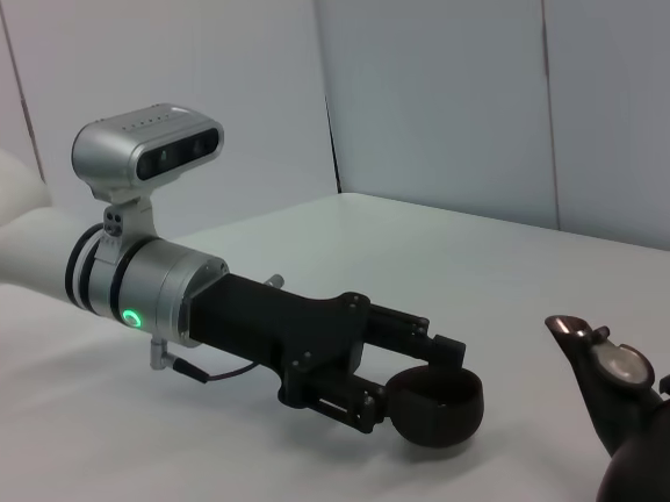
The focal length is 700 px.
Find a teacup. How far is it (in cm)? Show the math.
Pixel: (434, 408)
Opposite edges: (386, 406), (483, 406)
Apparent size = 483 − 386 = 97 px
Physical size ≈ 5.1 cm
Depth = focal length × physical size / apparent size = 700 × 5.1 / 97 = 36.8 cm
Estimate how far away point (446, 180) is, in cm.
84.2
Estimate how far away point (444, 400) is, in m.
0.375
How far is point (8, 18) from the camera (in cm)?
77.1
